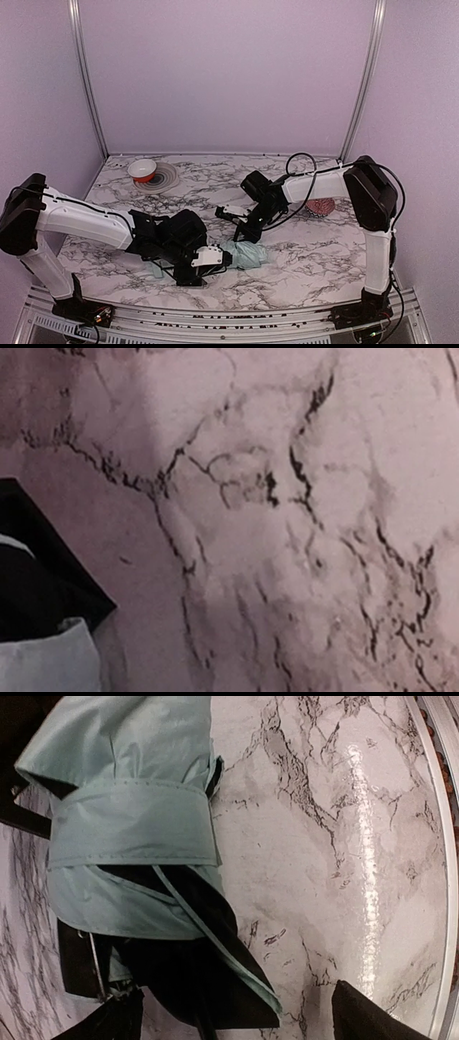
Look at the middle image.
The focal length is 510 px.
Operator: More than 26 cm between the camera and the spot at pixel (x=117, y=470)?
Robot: no
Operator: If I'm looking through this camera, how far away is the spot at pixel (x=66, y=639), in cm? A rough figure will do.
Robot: roughly 8 cm
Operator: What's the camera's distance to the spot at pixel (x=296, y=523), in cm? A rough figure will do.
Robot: roughly 10 cm
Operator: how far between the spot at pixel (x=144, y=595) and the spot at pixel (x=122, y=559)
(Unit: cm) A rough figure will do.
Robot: roughly 1 cm
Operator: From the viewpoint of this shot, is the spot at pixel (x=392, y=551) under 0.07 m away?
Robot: no
